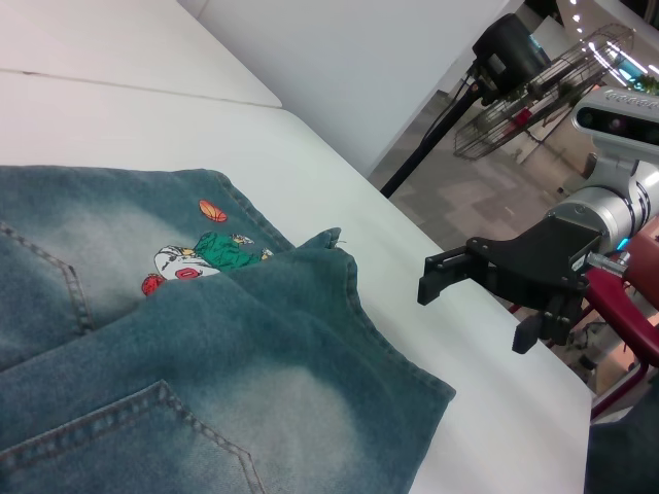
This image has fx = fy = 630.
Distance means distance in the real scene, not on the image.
the spot at pixel <22, 316>–the spot at pixel <118, 156> distance: 22.3cm
the spot at pixel <290, 144> depth estimate: 81.5cm
the spot at pixel <118, 156> or the spot at pixel <70, 43> in front: the spot at pixel <118, 156>
the spot at pixel <104, 278> z-depth: 36.8cm
range to the spot at pixel <22, 316>: 31.8cm
lens-to-spot at pixel <16, 150> distance: 43.3cm
